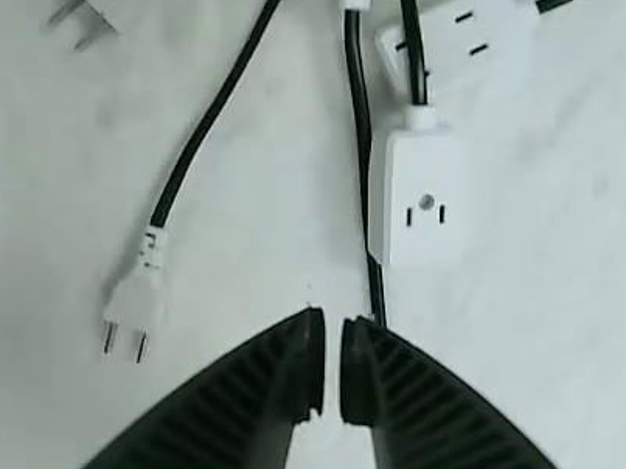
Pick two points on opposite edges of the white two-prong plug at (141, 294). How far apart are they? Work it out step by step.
Actual span ≈ 1.9 cm
Edges: (118, 283), (164, 306)
Span in pixels = √((164 − 118)² + (306 − 283)²) = 51 px
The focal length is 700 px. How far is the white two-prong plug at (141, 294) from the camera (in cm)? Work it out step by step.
Distance from the camera = focal length × actual span ÷ span in pixels = 700 × 1.9 ÷ 51 = 26.1 cm
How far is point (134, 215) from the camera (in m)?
0.262
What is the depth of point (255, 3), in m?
0.251
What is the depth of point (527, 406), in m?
0.275
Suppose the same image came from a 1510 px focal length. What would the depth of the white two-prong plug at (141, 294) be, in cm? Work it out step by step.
Distance from the camera = focal length × actual span ÷ span in pixels = 1510 × 1.9 ÷ 51 = 56.3 cm
